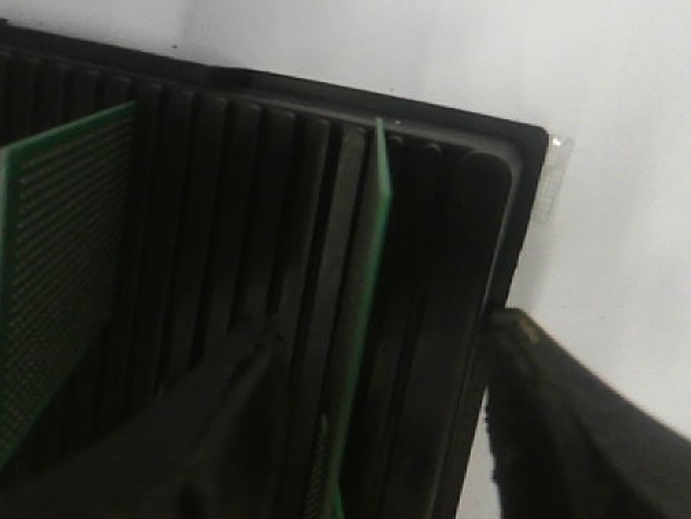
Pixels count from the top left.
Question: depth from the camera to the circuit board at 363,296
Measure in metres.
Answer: 0.163m

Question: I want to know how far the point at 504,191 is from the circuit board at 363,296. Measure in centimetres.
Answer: 4.2cm

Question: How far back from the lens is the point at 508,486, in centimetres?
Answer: 10.9cm

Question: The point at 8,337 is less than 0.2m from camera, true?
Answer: yes

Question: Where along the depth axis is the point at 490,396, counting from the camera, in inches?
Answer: 4.8in

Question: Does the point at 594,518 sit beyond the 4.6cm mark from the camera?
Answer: yes

